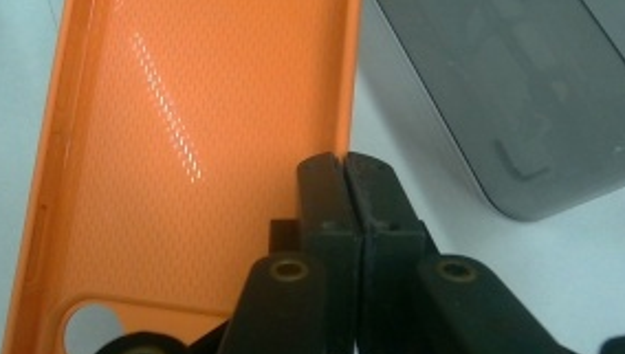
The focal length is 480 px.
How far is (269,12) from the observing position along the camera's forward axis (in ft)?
0.35

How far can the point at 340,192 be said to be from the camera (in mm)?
86

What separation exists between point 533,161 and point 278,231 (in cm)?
13.5

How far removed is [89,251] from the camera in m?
0.10

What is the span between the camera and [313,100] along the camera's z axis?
0.10 metres

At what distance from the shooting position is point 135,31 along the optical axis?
110mm

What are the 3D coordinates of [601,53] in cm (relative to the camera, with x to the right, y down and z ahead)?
(8.1, -3.5, 13.5)

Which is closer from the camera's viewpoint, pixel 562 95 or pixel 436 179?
pixel 562 95

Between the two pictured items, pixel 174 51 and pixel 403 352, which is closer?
pixel 403 352

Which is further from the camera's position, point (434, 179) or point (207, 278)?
point (434, 179)

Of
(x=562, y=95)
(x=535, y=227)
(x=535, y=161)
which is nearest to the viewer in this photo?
(x=562, y=95)

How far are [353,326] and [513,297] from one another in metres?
0.03

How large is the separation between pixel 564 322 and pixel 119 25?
0.21 m

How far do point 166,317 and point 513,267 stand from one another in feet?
0.54

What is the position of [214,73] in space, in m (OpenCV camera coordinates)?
(-0.022, -0.023, 0.106)

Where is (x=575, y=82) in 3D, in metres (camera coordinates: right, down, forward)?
(0.081, -0.029, 0.149)

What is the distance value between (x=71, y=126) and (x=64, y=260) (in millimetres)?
30

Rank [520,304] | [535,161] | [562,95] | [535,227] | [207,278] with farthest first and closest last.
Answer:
[535,227] → [535,161] → [562,95] → [207,278] → [520,304]

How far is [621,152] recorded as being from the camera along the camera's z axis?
0.15 meters

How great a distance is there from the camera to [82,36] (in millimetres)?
107

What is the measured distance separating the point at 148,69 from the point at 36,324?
0.06 meters

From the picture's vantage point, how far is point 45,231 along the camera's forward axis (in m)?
0.10

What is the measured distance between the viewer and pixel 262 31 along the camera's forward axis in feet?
0.35
